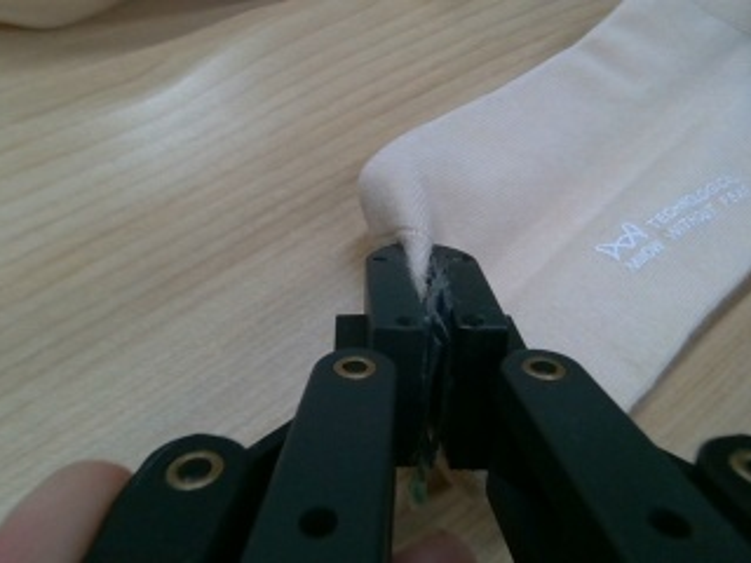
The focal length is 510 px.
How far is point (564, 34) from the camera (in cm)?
17.6
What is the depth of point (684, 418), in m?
0.108
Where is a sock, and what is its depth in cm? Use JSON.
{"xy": [630, 172], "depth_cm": 13.3}
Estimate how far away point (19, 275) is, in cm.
11.5
